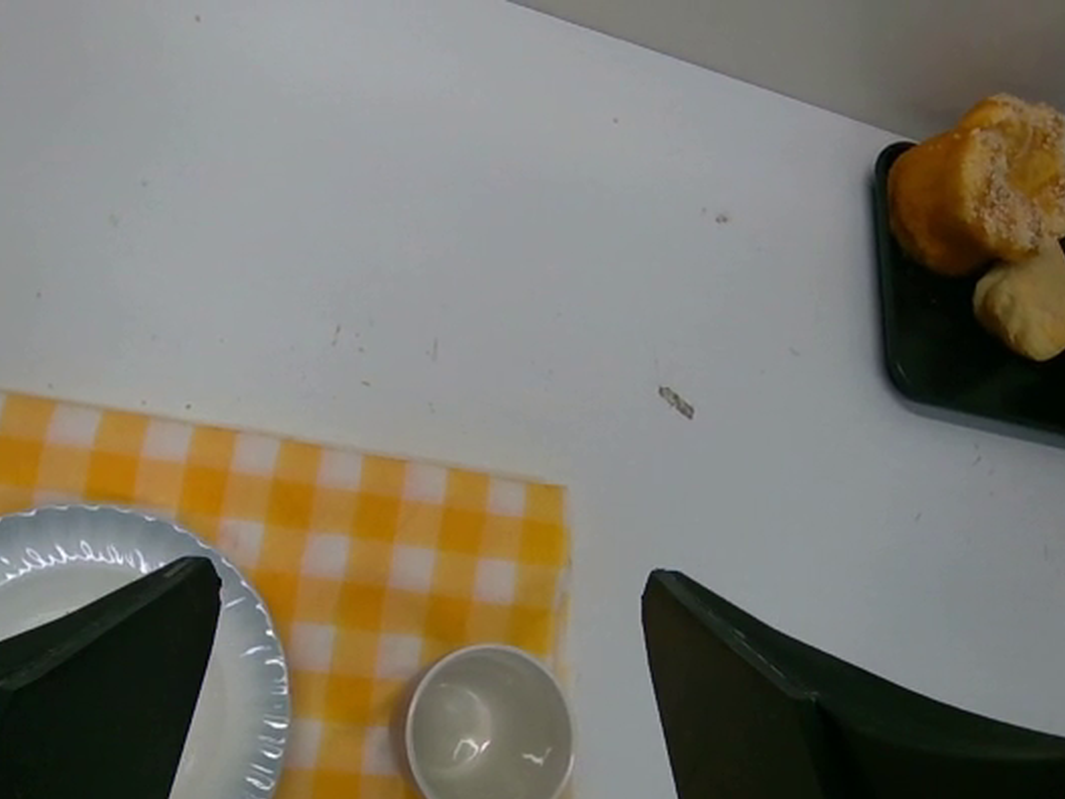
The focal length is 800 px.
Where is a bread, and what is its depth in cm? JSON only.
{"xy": [989, 190], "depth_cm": 57.6}
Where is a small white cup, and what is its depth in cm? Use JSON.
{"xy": [487, 731], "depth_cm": 42.1}
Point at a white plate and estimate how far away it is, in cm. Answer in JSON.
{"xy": [29, 565], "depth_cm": 39.8}
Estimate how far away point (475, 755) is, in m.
0.416
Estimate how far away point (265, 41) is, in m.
0.552
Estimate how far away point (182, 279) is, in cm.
48.8
